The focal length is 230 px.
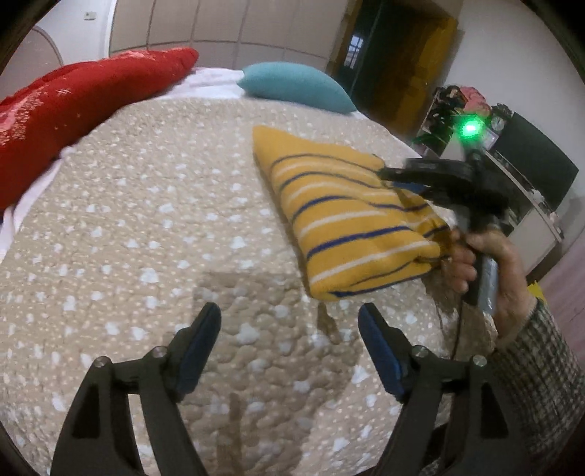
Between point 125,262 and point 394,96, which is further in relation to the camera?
point 394,96

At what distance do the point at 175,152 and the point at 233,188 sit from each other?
143mm

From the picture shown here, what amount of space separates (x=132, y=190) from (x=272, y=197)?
0.633ft

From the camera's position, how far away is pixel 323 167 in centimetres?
24.7

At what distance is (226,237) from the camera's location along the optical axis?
0.227 meters

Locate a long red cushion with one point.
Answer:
(73,106)

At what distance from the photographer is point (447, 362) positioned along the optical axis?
0.210 ft

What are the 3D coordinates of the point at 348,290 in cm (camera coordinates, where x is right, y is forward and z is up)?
(5.5, 20.2, -4.3)

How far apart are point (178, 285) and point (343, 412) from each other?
0.573ft

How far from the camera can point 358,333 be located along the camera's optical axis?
0.186 meters

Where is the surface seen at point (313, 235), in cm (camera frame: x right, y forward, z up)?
(2.1, 19.4, 0.8)

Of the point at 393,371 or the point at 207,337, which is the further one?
the point at 207,337

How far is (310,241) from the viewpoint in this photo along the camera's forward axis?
193mm

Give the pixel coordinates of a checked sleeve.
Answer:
[540, 370]

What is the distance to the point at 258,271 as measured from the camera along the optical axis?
8.20 inches

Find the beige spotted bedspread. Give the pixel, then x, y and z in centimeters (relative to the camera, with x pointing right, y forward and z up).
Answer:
(146, 227), at (-15.7, 21.0, 1.9)

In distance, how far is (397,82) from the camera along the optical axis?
2.067m

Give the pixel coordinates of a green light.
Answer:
(469, 129)

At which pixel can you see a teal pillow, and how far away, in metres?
(296, 85), 0.621 metres

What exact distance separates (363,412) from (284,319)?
0.109 metres

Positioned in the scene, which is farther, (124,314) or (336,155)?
(336,155)

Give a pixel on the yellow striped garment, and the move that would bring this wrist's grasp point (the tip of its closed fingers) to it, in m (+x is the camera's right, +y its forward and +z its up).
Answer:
[350,219], offset (0.058, 0.074, 0.059)

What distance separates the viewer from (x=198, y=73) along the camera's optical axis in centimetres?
83.7
